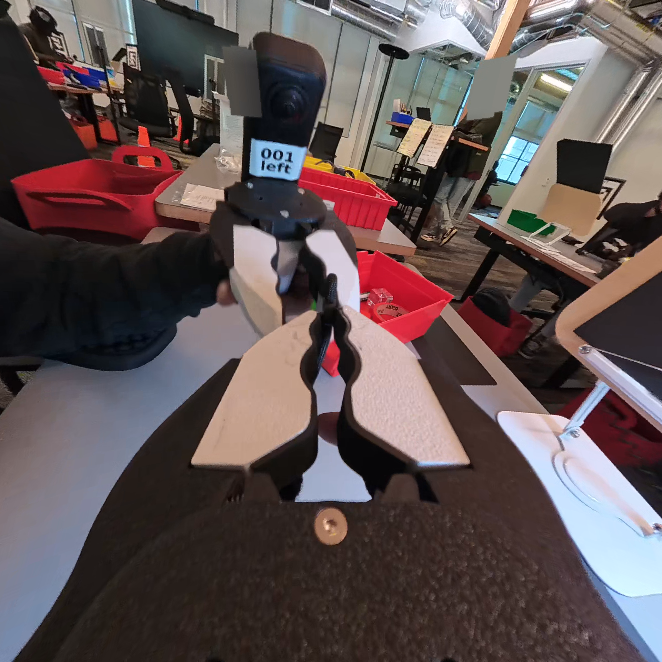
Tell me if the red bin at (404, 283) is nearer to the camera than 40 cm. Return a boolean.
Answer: false
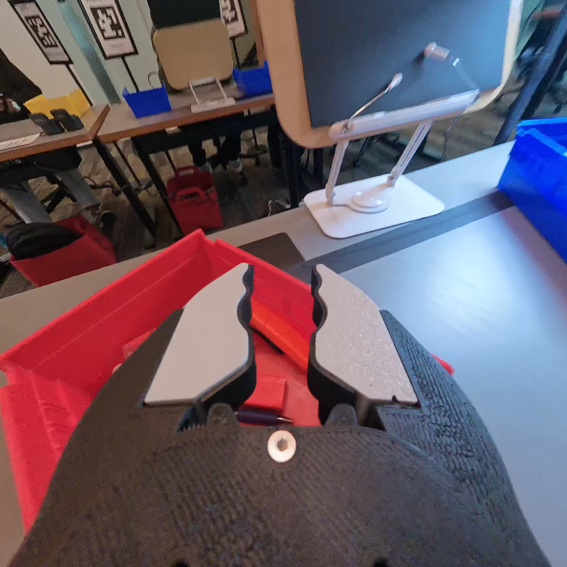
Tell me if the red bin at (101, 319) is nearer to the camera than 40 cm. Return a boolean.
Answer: true
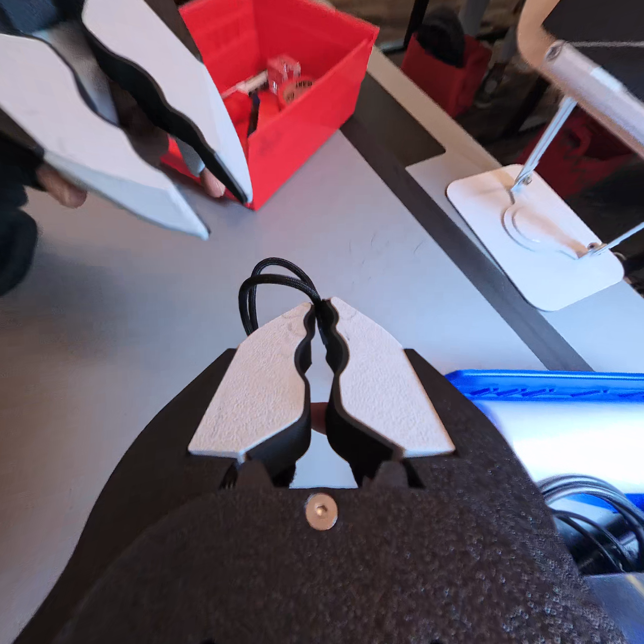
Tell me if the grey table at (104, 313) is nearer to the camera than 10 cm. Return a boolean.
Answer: false
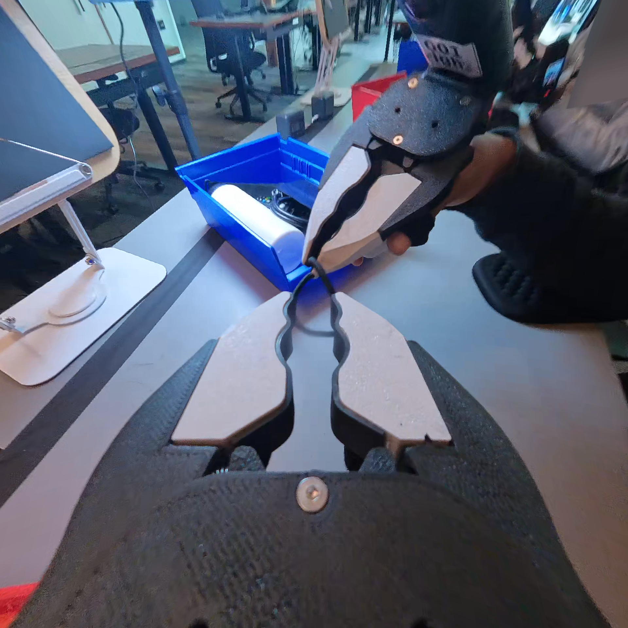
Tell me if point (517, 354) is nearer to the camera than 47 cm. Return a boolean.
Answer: true
